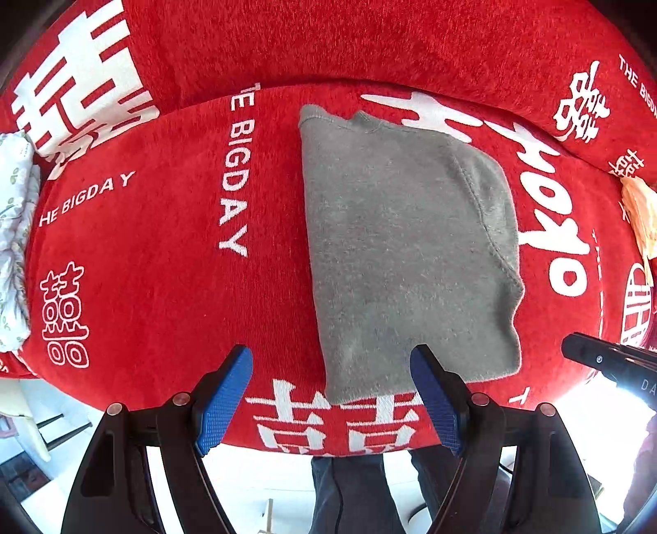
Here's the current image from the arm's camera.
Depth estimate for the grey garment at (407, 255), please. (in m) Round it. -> Around 0.21 meters.
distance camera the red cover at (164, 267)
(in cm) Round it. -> Depth: 27 centimeters.
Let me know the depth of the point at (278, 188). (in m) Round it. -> Estimated at 0.27 meters.
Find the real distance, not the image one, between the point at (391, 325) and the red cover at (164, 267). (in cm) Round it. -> Roughly 27 centimeters.
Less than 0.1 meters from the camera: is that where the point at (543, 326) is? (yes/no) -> No
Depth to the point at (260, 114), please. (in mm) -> Approximately 283 millimeters.
